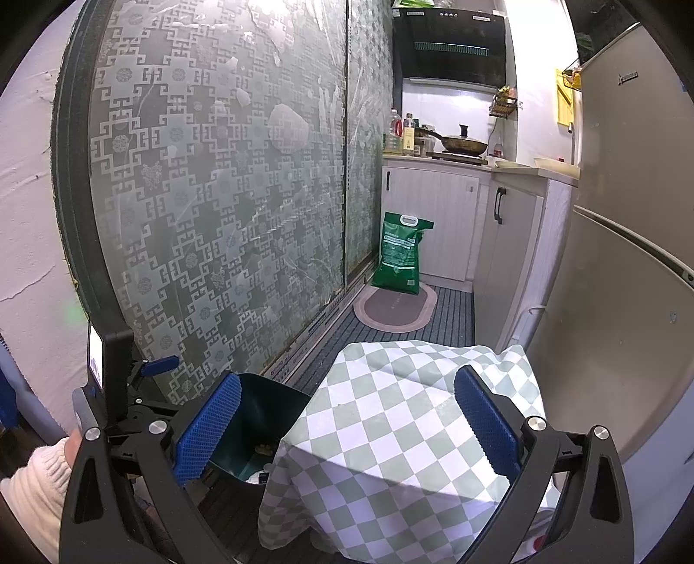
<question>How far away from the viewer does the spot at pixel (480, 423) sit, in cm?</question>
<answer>approximately 8.4 centimetres</answer>
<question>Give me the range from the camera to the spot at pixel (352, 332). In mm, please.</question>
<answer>approximately 1128 millimetres</answer>
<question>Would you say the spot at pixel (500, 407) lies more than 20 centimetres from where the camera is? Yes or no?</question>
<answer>no</answer>
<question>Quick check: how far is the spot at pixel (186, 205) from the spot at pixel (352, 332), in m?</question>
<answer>approximately 0.861 metres</answer>
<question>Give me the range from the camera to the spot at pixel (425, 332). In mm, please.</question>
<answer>approximately 1132 millimetres</answer>
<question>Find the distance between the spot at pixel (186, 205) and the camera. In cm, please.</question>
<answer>approximately 39.7 centimetres</answer>
